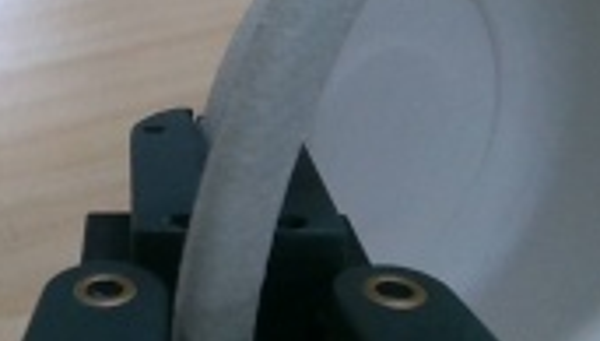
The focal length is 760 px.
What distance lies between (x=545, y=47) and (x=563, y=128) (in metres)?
0.02

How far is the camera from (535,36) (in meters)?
0.18

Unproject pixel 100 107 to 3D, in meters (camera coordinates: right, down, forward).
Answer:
(-0.076, -0.024, 0.281)

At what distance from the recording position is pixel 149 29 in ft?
1.05

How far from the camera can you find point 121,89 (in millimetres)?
291

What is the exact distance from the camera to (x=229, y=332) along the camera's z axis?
7.9 cm

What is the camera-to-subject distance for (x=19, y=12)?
0.30 meters

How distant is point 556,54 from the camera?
183mm

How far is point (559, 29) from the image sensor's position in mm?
180

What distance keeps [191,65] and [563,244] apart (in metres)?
0.17

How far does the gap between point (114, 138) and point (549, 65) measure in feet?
0.50

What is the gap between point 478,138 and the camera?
0.19 metres

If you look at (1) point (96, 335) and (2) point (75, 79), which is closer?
(1) point (96, 335)

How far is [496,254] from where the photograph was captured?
0.641 feet

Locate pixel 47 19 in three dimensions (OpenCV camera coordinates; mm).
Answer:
(-106, -63, 307)

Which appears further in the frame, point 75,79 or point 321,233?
point 75,79

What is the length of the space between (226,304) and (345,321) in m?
0.01

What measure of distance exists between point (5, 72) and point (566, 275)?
0.20 metres

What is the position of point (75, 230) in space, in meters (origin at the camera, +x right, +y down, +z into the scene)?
(-0.074, 0.019, 0.241)
